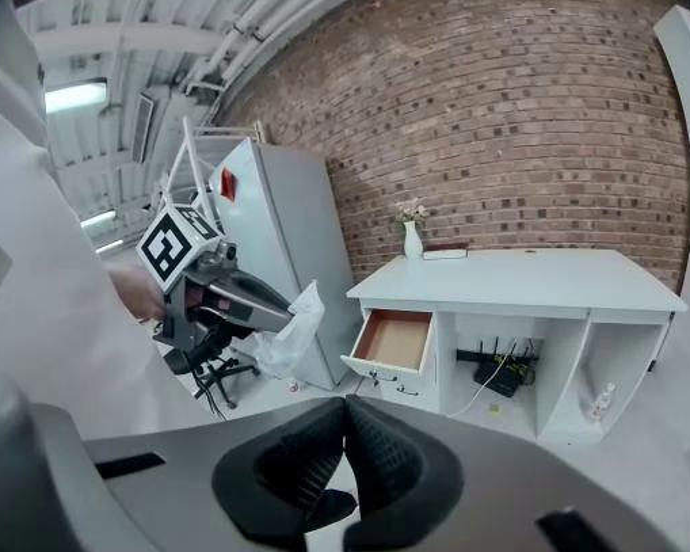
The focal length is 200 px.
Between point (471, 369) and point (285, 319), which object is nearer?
point (285, 319)

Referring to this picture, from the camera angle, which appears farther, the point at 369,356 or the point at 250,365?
the point at 250,365

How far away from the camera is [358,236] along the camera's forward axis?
148.1cm

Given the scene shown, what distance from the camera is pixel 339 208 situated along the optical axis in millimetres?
1481

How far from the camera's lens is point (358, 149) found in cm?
124.8

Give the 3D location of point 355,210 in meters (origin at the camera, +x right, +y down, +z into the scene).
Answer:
(0.077, -0.459, 1.418)

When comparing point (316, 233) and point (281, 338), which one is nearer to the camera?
point (281, 338)

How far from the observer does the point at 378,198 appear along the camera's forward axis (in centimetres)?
130.1

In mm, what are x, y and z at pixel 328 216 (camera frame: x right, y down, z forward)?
(-107, -400, 1349)

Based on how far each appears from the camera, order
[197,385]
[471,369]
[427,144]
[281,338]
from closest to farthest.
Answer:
[281,338] < [427,144] < [471,369] < [197,385]

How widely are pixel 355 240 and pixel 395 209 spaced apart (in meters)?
0.39

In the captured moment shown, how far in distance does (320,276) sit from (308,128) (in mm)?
1126

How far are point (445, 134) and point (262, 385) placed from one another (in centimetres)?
221.8

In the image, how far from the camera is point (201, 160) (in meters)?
1.12

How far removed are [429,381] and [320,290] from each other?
2.605 feet

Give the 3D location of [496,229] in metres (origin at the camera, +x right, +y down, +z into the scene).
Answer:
(0.838, -0.266, 0.987)

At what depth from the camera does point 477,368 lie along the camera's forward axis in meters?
1.18

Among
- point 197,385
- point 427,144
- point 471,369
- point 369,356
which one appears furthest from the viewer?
point 197,385

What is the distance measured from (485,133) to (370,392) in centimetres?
169.5

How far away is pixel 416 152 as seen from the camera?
1078 mm

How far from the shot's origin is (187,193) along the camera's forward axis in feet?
6.15

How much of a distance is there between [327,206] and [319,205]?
8.3 cm

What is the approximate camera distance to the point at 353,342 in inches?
61.10
